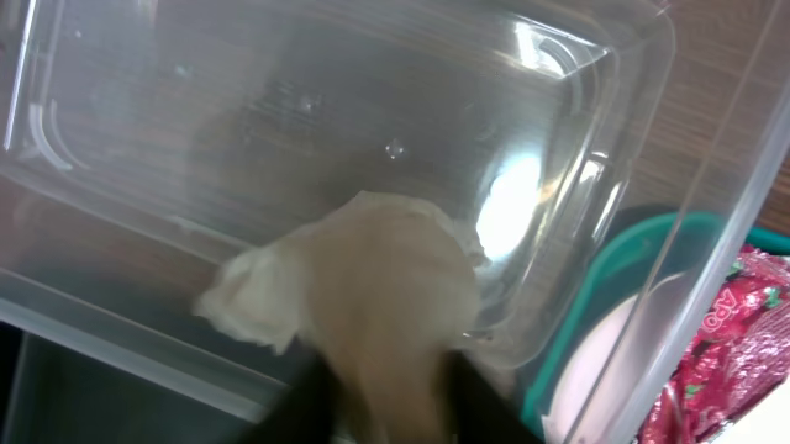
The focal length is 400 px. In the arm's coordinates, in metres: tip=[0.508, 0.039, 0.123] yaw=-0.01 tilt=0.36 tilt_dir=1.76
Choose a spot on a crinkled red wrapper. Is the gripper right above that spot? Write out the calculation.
Crinkled red wrapper: at (733, 368)
Spot straight below the gripper: (411, 261)
Offset right in the image ≈ 0.144 m
Offset up in the image ≈ -0.039 m
Image right, in the arm's axes = (cos(yaw), sin(yaw)) = (cos(-0.01), sin(-0.01)) = (1.000, -0.010)
Image up, in the arm's axes = (-sin(yaw), cos(yaw)) = (0.010, 1.000)
Move = offset right · image right + offset up · image up = 0.144 · (1.000, -0.010) + (-0.039) · (0.010, 1.000) = (0.144, -0.040) m
Target = tip + move = (0.508, 0.039) + (0.144, -0.040) = (0.652, -0.001) m
Distance to move = √(0.144² + (-0.040)²) = 0.149 m
Lined up (within 0.02 m)? 0.149 ≥ 0.02, so no
